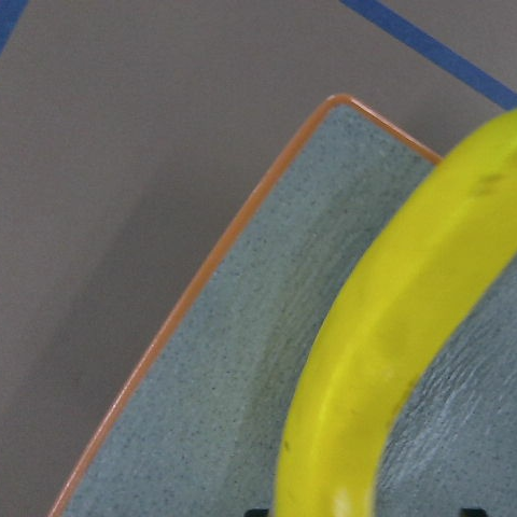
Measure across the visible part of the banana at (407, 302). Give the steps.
Actual size ≈ 4.3 cm
Edges: (353, 271), (454, 329)
Size in the image = sqrt((454 - 353)^2 + (329 - 271)^2) = 116 px
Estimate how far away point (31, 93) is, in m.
0.22
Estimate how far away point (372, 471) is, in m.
0.19
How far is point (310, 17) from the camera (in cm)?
23.4
